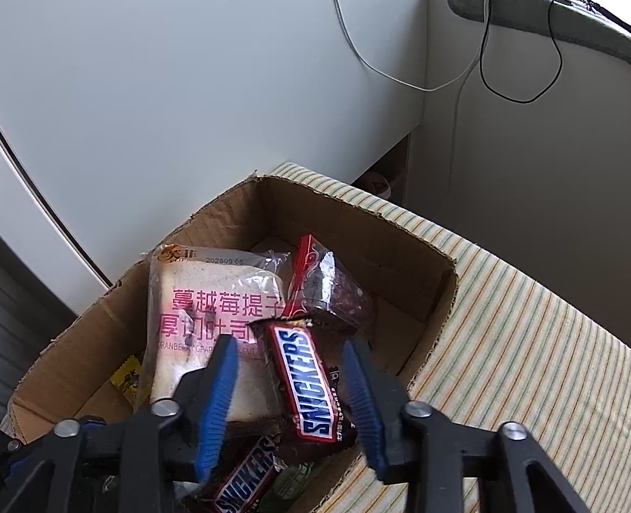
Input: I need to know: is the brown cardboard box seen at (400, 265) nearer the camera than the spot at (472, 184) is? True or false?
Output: true
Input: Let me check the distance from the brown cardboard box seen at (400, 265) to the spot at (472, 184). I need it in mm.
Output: 505 mm
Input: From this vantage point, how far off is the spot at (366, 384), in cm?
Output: 9.2 cm
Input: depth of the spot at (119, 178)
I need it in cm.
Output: 22.1 cm
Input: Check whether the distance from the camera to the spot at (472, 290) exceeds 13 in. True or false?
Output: false
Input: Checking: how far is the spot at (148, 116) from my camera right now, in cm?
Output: 21.6 cm
